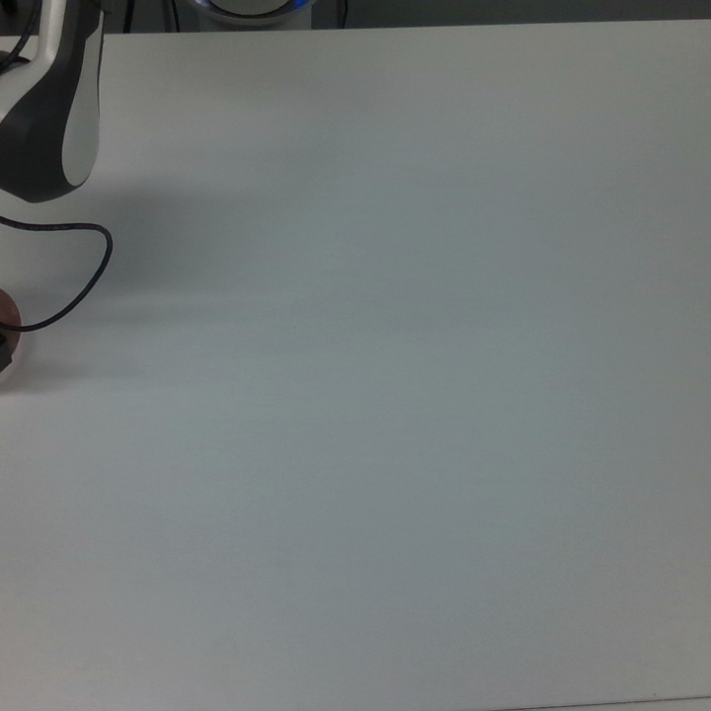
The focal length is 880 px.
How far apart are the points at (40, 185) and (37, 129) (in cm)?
4.6
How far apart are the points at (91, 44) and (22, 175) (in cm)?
11.2
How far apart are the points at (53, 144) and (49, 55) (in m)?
0.065
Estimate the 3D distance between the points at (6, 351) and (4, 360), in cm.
2.4
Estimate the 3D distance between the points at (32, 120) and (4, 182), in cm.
5.8
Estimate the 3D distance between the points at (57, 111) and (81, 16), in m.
0.072
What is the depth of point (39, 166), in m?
0.650
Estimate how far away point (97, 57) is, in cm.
67.9
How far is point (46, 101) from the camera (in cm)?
63.8
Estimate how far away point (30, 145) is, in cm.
63.8
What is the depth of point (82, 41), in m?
0.650
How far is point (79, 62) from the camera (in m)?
0.653
